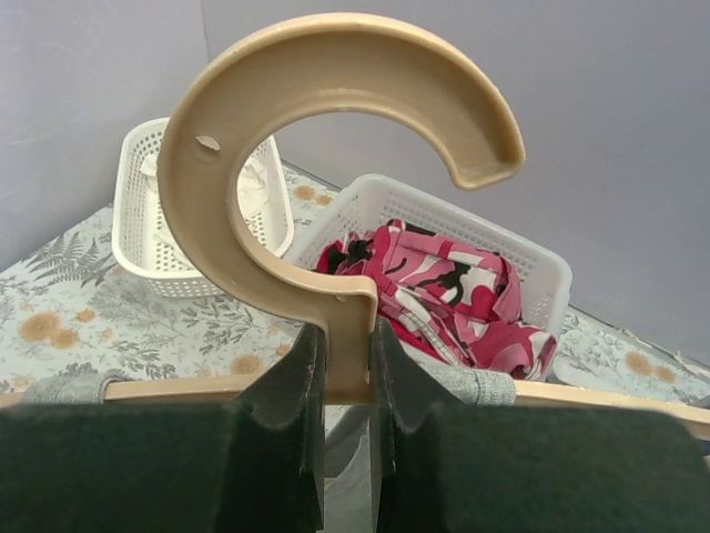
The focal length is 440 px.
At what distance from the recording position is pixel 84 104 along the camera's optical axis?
63.9cm

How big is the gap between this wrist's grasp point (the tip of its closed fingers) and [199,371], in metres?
0.47

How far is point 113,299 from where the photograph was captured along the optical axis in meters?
0.61

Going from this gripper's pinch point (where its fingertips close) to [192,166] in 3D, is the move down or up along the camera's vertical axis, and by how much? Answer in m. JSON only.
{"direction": "up", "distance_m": 0.040}

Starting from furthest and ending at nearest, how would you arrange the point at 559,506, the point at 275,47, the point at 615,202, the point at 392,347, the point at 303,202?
the point at 303,202 → the point at 615,202 → the point at 392,347 → the point at 275,47 → the point at 559,506

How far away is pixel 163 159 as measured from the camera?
8.4 cm

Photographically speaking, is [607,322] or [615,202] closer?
[615,202]

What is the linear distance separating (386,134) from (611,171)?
0.34 metres

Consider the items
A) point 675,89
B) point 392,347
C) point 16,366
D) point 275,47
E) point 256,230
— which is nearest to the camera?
point 275,47

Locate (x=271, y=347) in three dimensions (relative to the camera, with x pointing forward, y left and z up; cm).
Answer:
(59.7, 11.5, -10.3)

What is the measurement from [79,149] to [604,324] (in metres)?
0.88

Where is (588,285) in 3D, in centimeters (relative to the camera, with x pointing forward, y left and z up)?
(70.1, -37.7, -2.3)

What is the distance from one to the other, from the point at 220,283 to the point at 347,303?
3.4cm

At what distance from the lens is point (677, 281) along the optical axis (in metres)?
0.62

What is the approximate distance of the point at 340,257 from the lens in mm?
630

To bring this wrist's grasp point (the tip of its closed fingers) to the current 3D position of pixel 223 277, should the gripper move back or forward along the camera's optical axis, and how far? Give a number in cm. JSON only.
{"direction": "back", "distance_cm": 4.2}

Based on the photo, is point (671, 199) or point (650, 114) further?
point (671, 199)

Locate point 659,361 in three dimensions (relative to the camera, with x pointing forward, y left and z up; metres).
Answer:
(0.666, -0.470, -0.139)

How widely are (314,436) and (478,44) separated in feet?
1.96

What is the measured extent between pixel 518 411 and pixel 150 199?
2.581ft

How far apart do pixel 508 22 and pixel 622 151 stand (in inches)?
8.56

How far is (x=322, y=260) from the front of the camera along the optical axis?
623 millimetres

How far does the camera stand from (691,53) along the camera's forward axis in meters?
0.46

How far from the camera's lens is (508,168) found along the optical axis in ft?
0.30

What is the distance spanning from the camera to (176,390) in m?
0.15

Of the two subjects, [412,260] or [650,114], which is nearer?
[650,114]

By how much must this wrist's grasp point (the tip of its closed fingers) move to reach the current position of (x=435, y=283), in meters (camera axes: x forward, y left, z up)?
(0.497, -0.120, 0.001)
